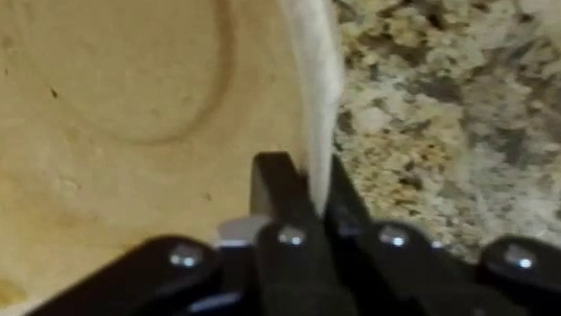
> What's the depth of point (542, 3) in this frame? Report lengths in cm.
I'd estimate 31.7 cm.
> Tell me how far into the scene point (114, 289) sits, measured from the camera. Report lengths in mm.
It's 110 mm away.
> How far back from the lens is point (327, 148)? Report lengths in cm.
Its depth is about 15.3 cm.
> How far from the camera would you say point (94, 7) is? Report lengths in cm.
22.2 cm from the camera.
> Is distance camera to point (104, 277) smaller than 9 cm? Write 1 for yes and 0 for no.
0
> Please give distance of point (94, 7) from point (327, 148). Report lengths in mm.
Around 104 mm.
